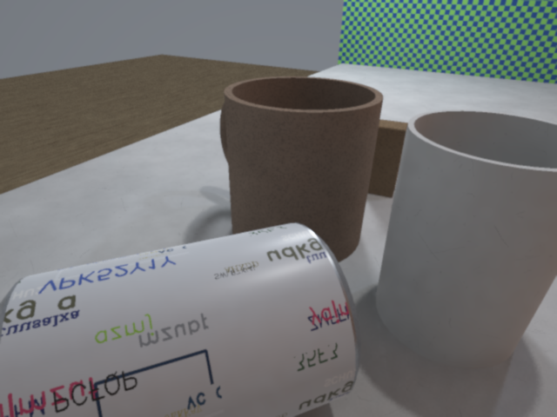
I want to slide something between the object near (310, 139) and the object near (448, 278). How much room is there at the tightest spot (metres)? 0.028
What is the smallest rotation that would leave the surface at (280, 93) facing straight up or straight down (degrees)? 90
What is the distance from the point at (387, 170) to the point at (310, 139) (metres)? 0.145
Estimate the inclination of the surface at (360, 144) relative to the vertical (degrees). 0
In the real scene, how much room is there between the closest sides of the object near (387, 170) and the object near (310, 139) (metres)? 0.041
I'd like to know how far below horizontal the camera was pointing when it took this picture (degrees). 30
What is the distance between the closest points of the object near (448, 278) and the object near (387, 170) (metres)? 0.097
